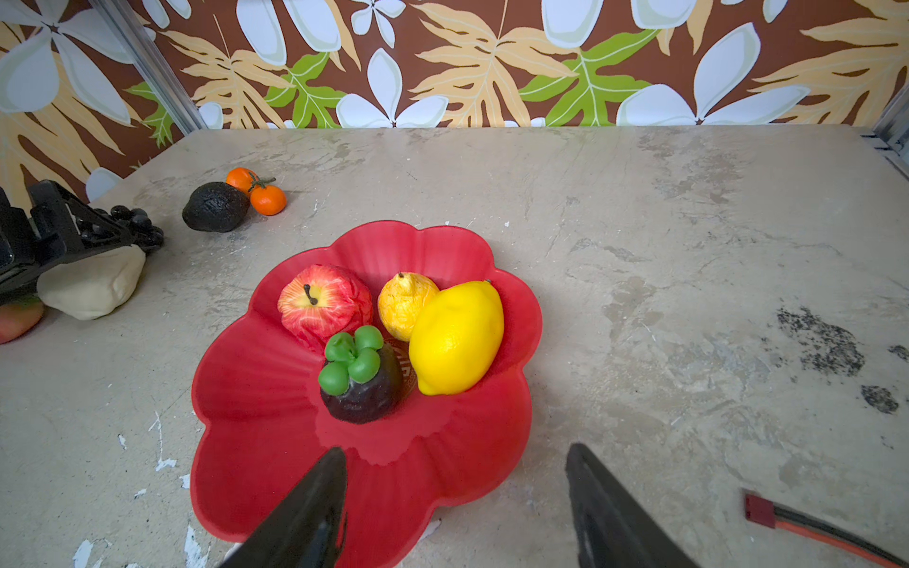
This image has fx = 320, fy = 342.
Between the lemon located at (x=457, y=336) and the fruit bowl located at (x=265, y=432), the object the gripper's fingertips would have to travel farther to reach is the fruit bowl.
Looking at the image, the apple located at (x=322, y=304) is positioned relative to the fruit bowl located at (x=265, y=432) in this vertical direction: up.
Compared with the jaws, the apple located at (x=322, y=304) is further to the left in the image.
